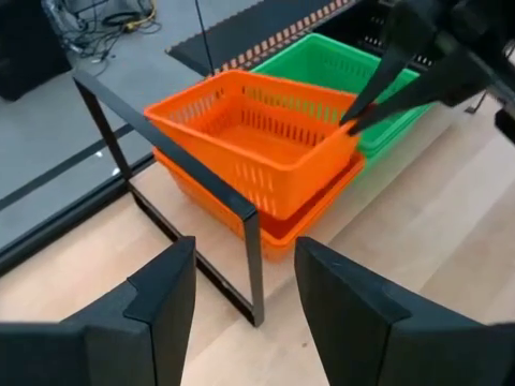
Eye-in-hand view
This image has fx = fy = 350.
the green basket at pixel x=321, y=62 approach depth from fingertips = 33 centimetres.
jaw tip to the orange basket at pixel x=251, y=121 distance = 29 centimetres.
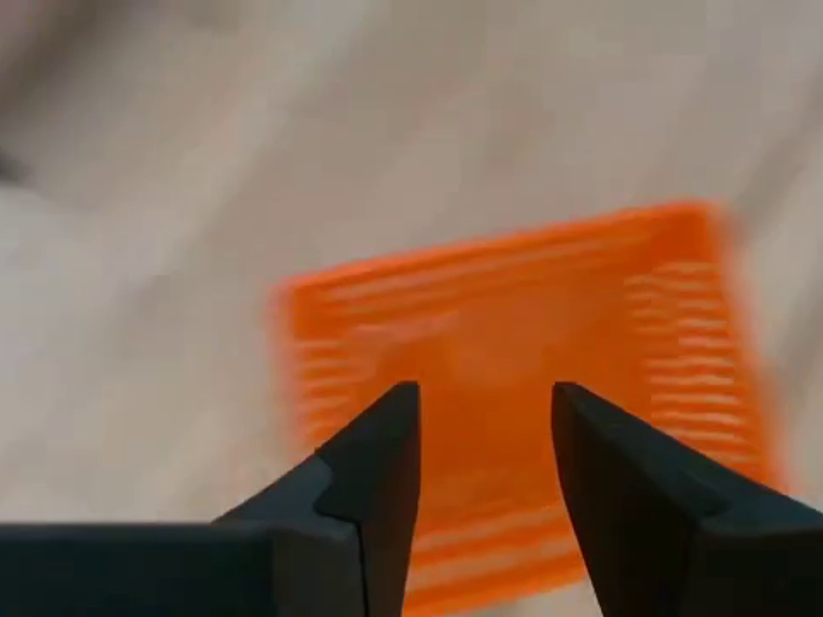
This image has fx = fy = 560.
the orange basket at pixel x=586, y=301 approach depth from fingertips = 11 centimetres.
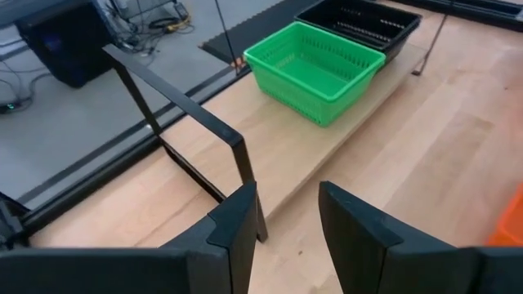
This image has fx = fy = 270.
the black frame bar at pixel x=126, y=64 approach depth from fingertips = 16 centimetres.
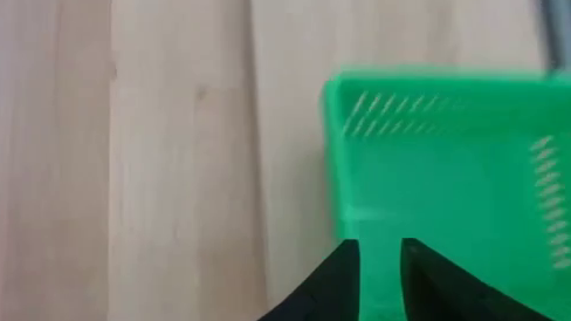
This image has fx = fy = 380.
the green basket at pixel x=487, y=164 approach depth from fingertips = 11 centimetres.
